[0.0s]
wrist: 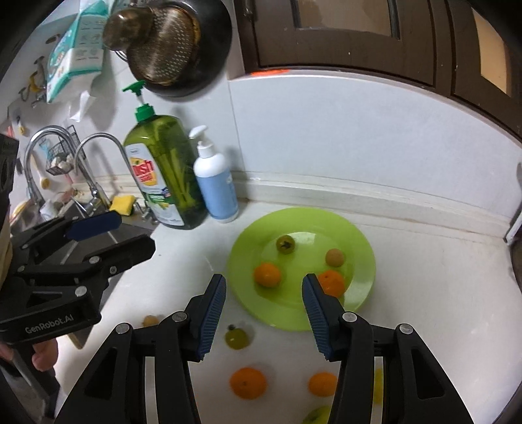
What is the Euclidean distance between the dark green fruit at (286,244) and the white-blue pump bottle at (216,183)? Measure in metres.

~0.149 meters.

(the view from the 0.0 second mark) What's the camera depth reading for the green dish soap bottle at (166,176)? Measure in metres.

~0.297 meters.

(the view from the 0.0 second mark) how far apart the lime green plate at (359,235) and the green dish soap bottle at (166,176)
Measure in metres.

~0.330 meters.

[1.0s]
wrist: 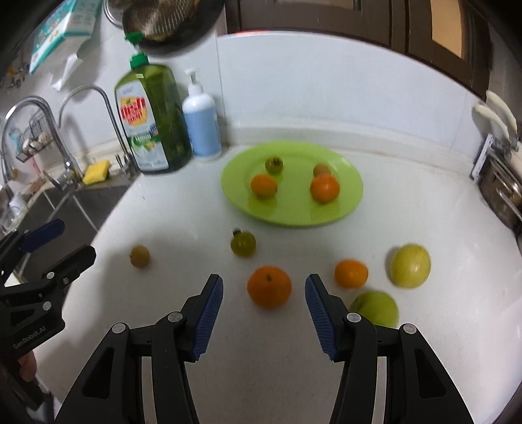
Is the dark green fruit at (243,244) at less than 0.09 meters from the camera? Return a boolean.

False

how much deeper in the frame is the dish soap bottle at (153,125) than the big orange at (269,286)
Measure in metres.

~0.111 meters.

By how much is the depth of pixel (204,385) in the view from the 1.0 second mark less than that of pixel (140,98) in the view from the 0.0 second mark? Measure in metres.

0.105 meters.

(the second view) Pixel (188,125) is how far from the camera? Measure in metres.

~0.314 meters.

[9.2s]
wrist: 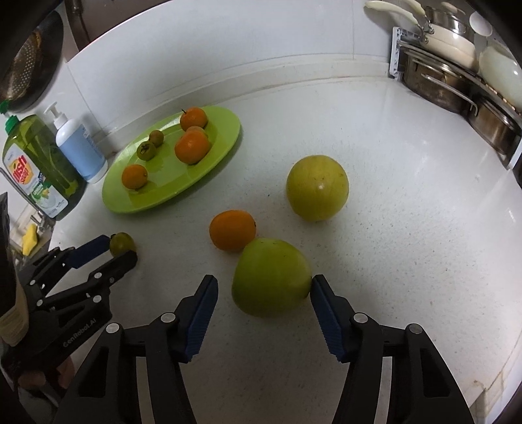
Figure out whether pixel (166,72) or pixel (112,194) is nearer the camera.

Pixel (112,194).

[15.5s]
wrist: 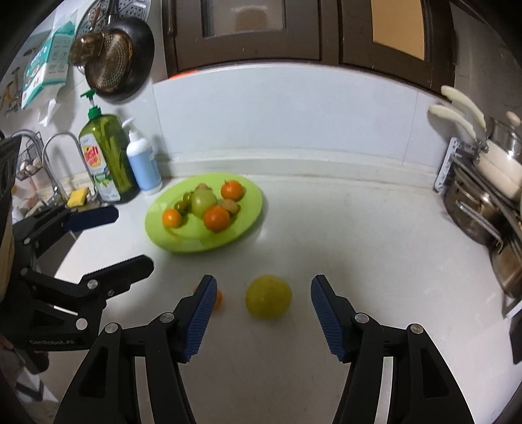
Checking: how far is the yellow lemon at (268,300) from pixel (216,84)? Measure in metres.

~0.398 meters.

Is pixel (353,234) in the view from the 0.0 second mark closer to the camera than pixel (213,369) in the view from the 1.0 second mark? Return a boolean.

False

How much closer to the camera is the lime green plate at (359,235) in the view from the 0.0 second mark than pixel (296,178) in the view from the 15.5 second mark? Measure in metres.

0.138 meters.

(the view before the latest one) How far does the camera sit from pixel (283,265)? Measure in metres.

~0.104 meters.

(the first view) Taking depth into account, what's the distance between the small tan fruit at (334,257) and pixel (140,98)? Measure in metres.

~0.401 meters.

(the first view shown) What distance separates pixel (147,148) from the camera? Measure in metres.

~0.257 meters.

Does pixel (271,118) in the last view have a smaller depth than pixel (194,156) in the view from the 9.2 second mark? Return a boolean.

False

